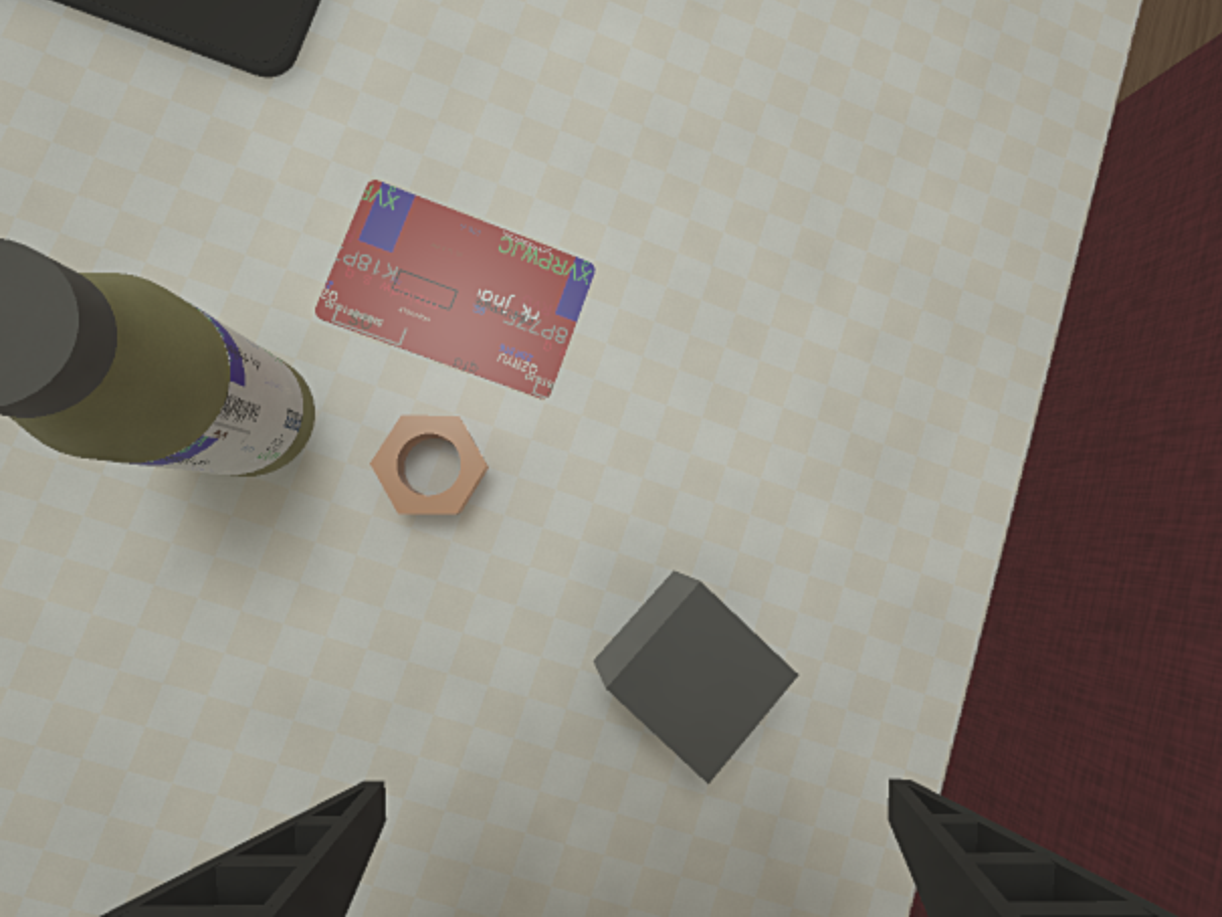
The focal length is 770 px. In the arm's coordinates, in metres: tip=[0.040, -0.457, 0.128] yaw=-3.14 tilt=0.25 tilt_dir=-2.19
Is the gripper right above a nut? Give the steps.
Nut: at (398, 455)
Where the gripper would land: (576, 644)
Gap right in the image ≈ -0.060 m
Gap up in the image ≈ 0.064 m
Image right, in the arm's axes = (cos(yaw), sin(yaw)) = (cos(-3.14), sin(-3.14)) = (-1.000, -0.002)
Image up, in the arm's axes = (-sin(yaw), cos(yaw)) = (0.002, -1.000)
Move = gap right × image right + gap up × image up = -0.060 × (-1.000, -0.002) + 0.064 × (0.002, -1.000) = (0.060, -0.064) m
Goal = tip + move = (0.040, -0.457) + (0.060, -0.064) = (0.100, -0.521) m
Distance to move = √(0.060² + (-0.064)²) = 0.088 m
Lined up (within 0.02 m)? 0.088 ≥ 0.02, so no
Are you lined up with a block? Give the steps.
Block: at (693, 673)
Where the gripper would land: (576, 644)
Gap right in the image ≈ 0.032 m
Gap up in the image ≈ -0.002 m
Image right, in the arm's axes = (cos(yaw), sin(yaw)) = (cos(-3.14), sin(-3.14)) = (-1.000, -0.002)
Image up, in the arm's axes = (-sin(yaw), cos(yaw)) = (0.002, -1.000)
Move = gap right × image right + gap up × image up = 0.032 × (-1.000, -0.002) + (-0.002) × (0.002, -1.000) = (-0.032, 0.002) m
Goal = tip + move = (0.040, -0.457) + (-0.032, 0.002) = (0.008, -0.455) m
Distance to move = √((-0.032)² + 0.002²) = 0.032 m
Lined up (within 0.02 m)? 0.032 ≥ 0.02, so no
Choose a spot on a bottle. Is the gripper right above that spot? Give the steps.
Bottle: at (140, 374)
Where the gripper would land: (576, 644)
Gap right in the image ≈ -0.097 m
Gap up in the image ≈ 0.074 m
Image right, in the arm's axes = (cos(yaw), sin(yaw)) = (cos(-3.14), sin(-3.14)) = (-1.000, -0.002)
Image up, in the arm's axes = (-sin(yaw), cos(yaw)) = (0.002, -1.000)
Move = gap right × image right + gap up × image up = -0.097 × (-1.000, -0.002) + 0.074 × (0.002, -1.000) = (0.097, -0.074) m
Goal = tip + move = (0.040, -0.457) + (0.097, -0.074) = (0.137, -0.531) m
Distance to move = √(0.097² + (-0.074)²) = 0.122 m
Lined up (within 0.02 m)? 0.122 ≥ 0.02, so no
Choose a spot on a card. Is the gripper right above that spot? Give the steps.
Card: at (455, 289)
Where the gripper would land: (576, 644)
Gap right in the image ≈ -0.045 m
Gap up in the image ≈ 0.125 m
Image right, in the arm's axes = (cos(yaw), sin(yaw)) = (cos(-3.14), sin(-3.14)) = (-1.000, -0.002)
Image up, in the arm's axes = (-sin(yaw), cos(yaw)) = (0.002, -1.000)
Move = gap right × image right + gap up × image up = -0.045 × (-1.000, -0.002) + 0.125 × (0.002, -1.000) = (0.045, -0.125) m
Goal = tip + move = (0.040, -0.457) + (0.045, -0.125) = (0.085, -0.582) m
Distance to move = √(0.045² + (-0.125)²) = 0.133 m
Lined up (within 0.02 m)? 0.133 ≥ 0.02, so no
